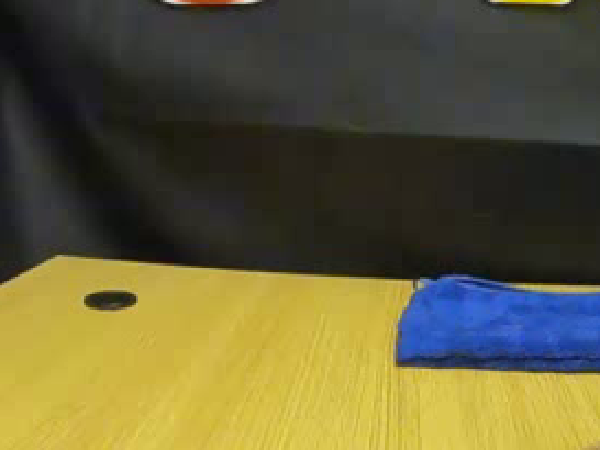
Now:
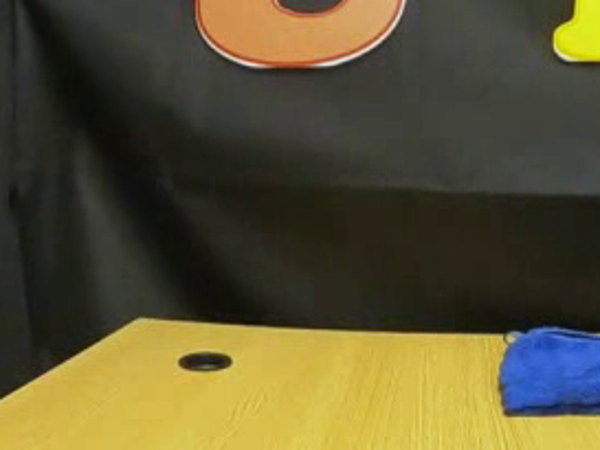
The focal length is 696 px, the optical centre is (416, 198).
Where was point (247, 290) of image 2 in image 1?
[163, 228]
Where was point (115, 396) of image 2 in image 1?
[22, 334]
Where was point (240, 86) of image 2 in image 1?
[162, 23]
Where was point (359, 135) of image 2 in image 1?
[277, 73]
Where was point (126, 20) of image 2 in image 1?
out of view
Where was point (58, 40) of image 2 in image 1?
out of view
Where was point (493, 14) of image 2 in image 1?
out of view
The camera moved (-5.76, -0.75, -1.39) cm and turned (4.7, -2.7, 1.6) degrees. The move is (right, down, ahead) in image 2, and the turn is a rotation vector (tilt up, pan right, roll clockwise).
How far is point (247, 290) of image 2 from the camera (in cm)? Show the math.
Match in image 1: (163, 228)
Lens distortion: too large to triangulate
Depth by eye ≈ 79.4 cm
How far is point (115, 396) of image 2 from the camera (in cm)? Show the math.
Match in image 1: (22, 334)
Lens distortion: too large to triangulate
Depth by eye ≈ 51.0 cm
